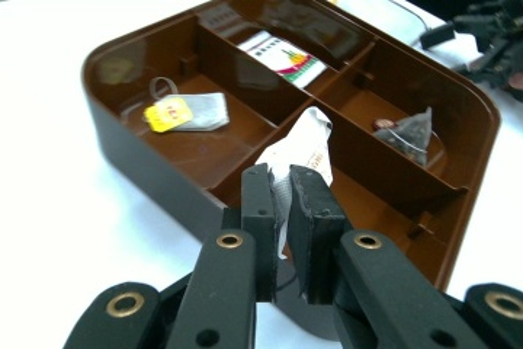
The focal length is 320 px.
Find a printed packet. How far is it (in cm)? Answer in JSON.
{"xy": [284, 57], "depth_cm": 33.2}
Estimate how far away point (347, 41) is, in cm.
32.3
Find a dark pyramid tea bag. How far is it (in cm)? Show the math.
Location: (408, 133)
Opposite edges: (379, 129), (430, 137)
Size in pixels = sqrt((430 - 379)^2 + (137 - 129)^2) = 52 px
Actual size: about 4.3 cm
Distance from the camera = focal length * actual size / size in pixels = 320 * 4.3 / 52 = 26.5 cm
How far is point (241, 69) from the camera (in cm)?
26.9
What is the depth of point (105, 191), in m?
0.219
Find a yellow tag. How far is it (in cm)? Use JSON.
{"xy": [186, 112], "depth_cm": 25.9}
